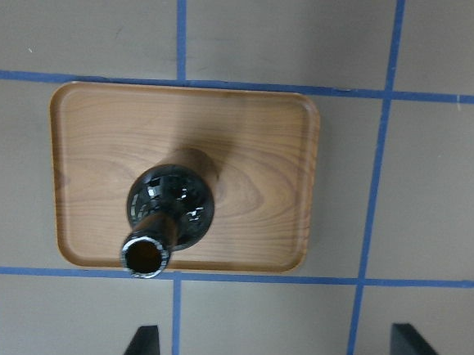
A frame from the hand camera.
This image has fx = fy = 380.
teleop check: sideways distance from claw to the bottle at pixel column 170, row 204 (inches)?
left: 2.6in
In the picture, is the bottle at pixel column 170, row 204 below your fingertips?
no
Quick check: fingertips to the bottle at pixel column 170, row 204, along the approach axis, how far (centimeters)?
approx. 12.7cm
